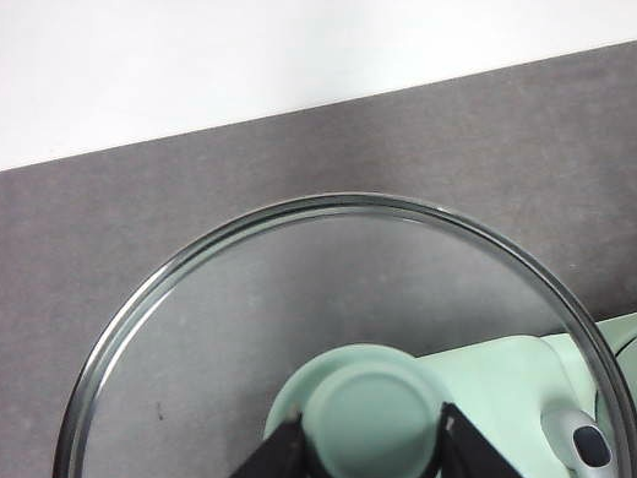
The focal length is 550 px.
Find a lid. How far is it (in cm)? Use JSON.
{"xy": [303, 280], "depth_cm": 50.5}
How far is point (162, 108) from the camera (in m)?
0.540
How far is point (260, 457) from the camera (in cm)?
9.8
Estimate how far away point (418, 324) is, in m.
0.482
